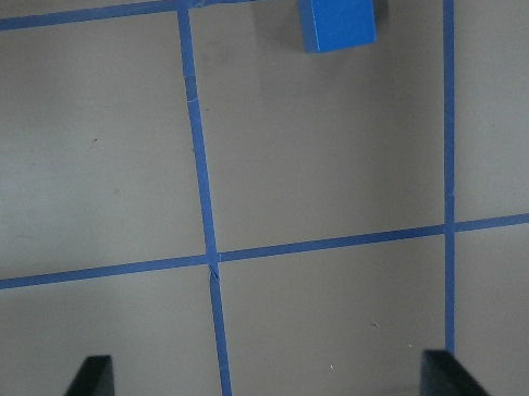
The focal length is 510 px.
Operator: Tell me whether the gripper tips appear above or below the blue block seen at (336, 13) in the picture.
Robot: below
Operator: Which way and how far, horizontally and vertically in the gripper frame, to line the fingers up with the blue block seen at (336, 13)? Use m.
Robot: right: 0.075 metres, then up: 0.164 metres
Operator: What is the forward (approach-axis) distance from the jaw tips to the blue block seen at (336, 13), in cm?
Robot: 26.3 centimetres
